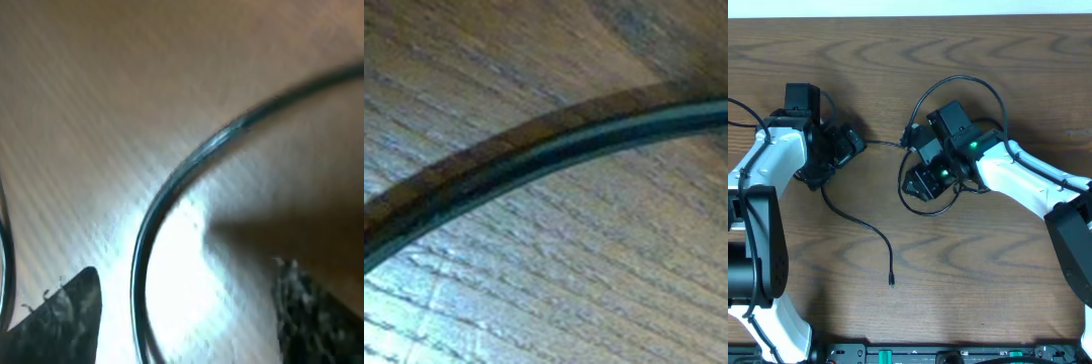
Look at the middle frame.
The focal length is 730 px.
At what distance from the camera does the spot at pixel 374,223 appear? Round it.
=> That's 10 cm.
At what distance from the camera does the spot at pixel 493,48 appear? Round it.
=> That's 9 cm.
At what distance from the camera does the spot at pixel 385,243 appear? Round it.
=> That's 10 cm.
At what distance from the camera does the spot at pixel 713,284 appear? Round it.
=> That's 11 cm.
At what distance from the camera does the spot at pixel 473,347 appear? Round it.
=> That's 11 cm.
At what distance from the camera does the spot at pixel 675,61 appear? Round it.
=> That's 9 cm.
